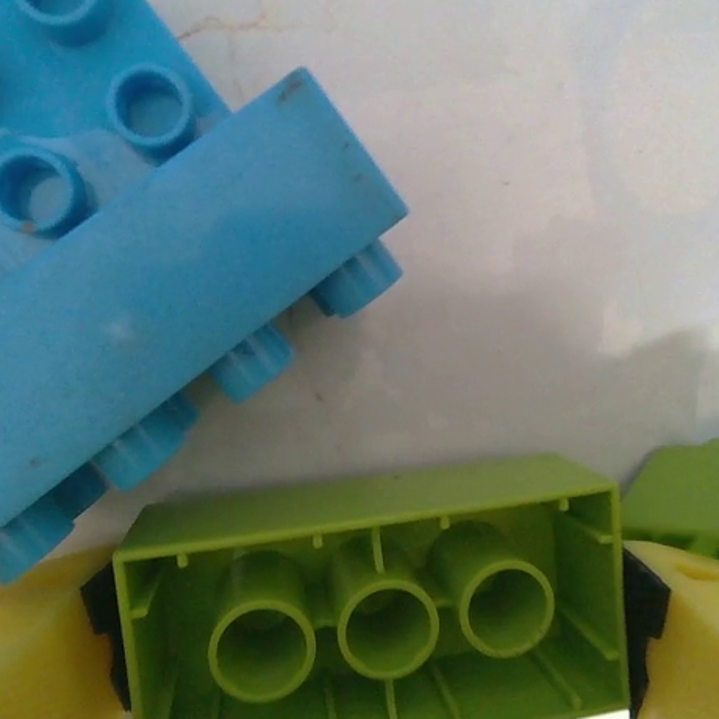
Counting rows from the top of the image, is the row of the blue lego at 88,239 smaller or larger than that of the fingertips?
smaller
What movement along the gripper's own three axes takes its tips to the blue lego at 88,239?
left: 2.9 cm, up: 5.5 cm, back: 0.9 cm
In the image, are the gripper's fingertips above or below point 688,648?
above
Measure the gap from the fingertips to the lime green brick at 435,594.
1.3 cm
